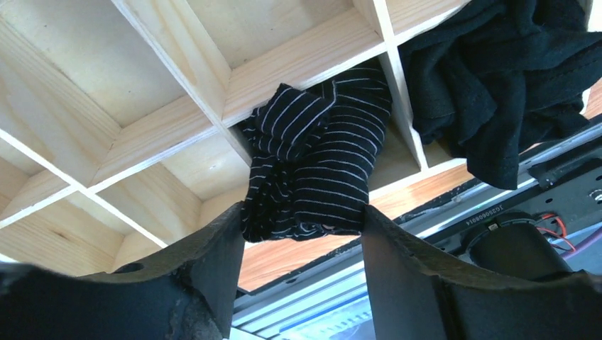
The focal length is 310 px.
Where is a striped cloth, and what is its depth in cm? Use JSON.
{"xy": [314, 132], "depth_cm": 12.9}
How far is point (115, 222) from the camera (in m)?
0.230
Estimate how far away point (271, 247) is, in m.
0.282
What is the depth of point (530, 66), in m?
0.108
